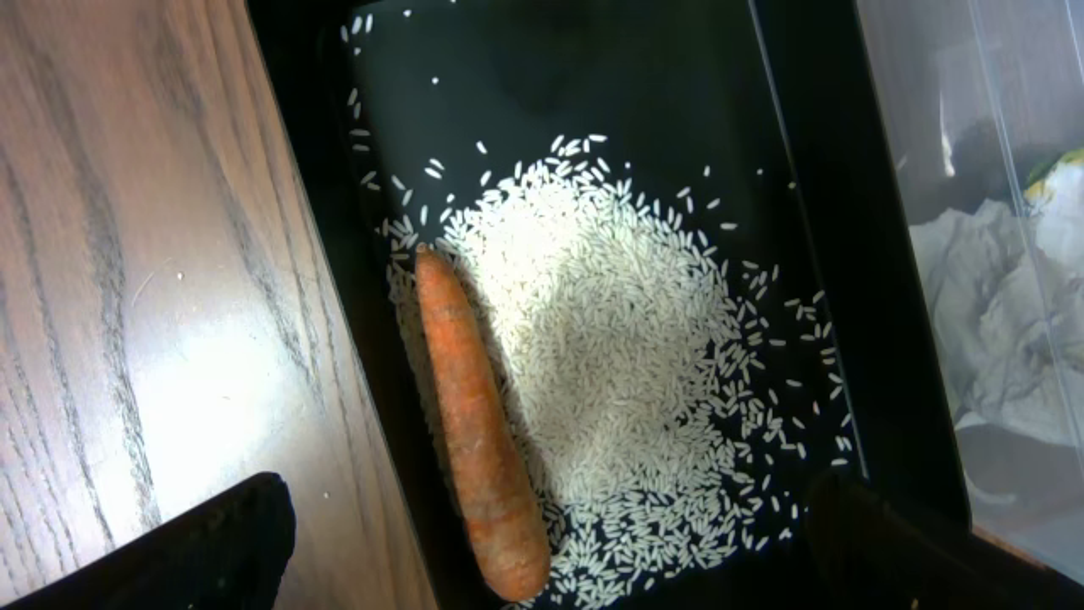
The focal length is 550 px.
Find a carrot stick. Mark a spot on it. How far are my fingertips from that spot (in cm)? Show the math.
Where the fingertips would meet: at (541, 501), depth ≈ 9.5 cm
Carrot stick: at (505, 531), depth ≈ 18.6 cm
Ahead = object depth − fingertip depth = 18.6 − 9.5 = 9.1 cm
Right of the fingertips ≈ -1.3 cm
Down from the fingertips ≈ 4.2 cm
Total distance = √(ahead² + right² + down²) = √(9.1² + (-1.3)² + 4.2²) = 10.1 cm
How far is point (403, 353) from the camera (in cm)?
20.6
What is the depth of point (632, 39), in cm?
20.9
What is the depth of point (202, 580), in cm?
7.5
